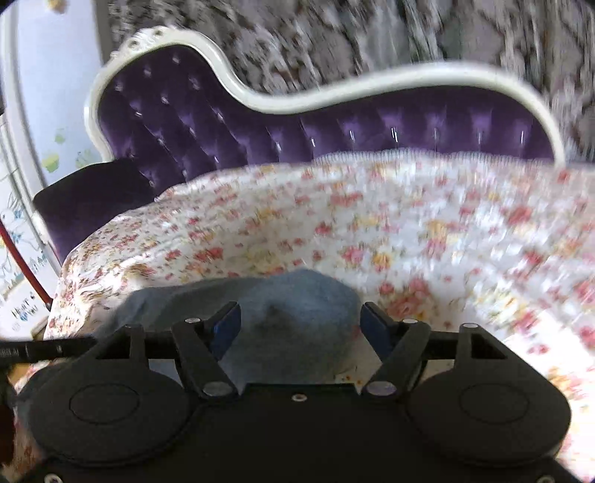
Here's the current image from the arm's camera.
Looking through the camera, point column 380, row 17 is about 0.397 m away.
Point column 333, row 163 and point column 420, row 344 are 0.486 m apart.
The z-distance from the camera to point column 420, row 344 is 0.076 m.
